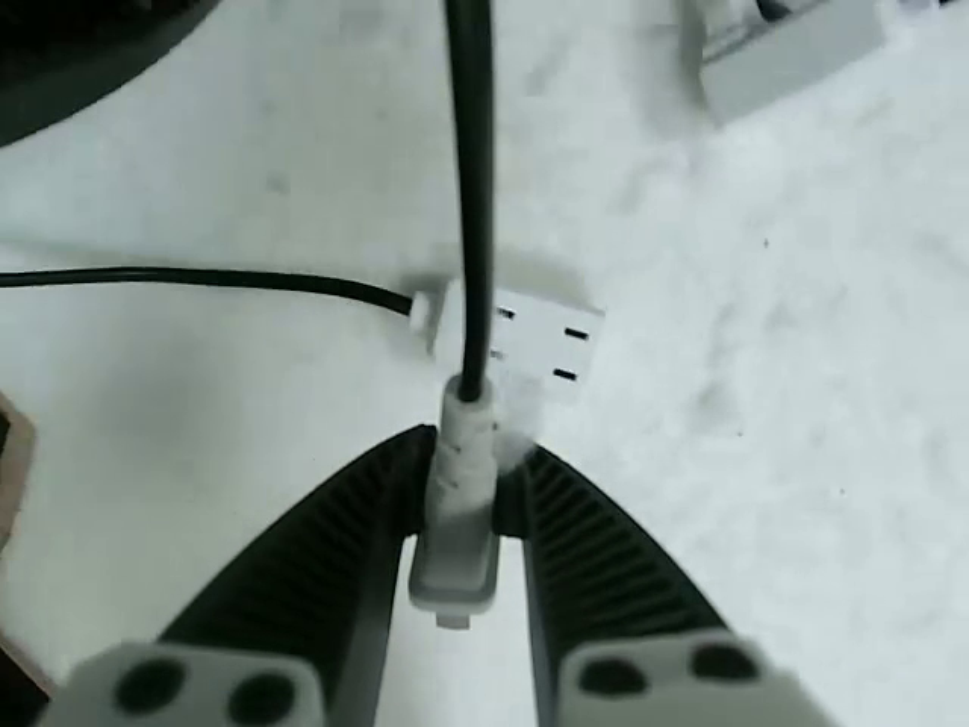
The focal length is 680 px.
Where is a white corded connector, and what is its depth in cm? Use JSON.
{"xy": [456, 559], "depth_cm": 11.7}
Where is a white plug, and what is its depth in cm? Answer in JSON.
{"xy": [542, 340], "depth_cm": 20.0}
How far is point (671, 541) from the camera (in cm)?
22.0
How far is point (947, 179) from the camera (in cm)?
22.0
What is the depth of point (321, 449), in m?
0.210
